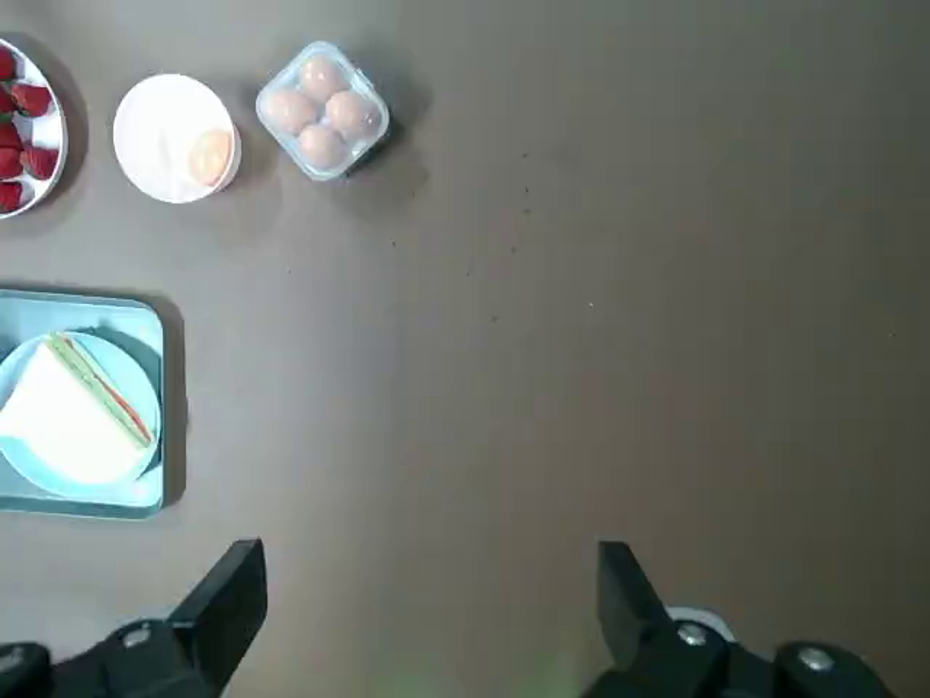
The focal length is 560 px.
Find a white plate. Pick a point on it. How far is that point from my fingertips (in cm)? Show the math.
Where the fingertips would meet: pixel (436, 548), depth ~ 15.6 cm
White plate: pixel (163, 115), depth ~ 56.2 cm
Forward = object depth - fingertip depth = 56.2 - 15.6 = 40.6 cm
Right of the fingertips ~ -29.7 cm
Down from the fingertips ~ -29.2 cm
Distance = sqrt(forward**2 + right**2 + down**2) = sqrt(40.6**2 + (-29.7)**2 + (-29.2)**2) = 58.2 cm
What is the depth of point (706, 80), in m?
0.563
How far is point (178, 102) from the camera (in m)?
0.559
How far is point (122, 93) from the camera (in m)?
0.578
